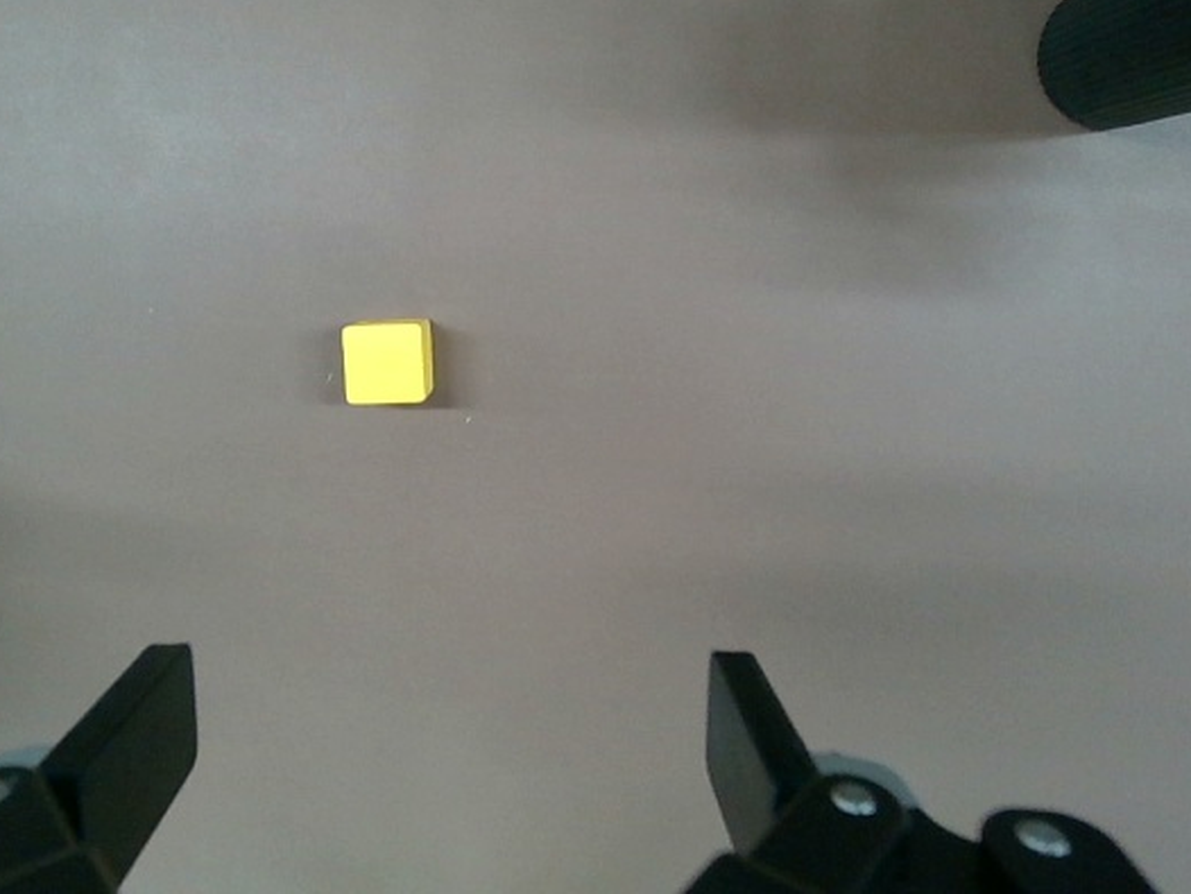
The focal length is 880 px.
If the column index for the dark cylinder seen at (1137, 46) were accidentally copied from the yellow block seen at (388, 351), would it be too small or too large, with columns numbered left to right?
too small
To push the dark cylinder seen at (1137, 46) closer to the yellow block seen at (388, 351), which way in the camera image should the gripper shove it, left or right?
left
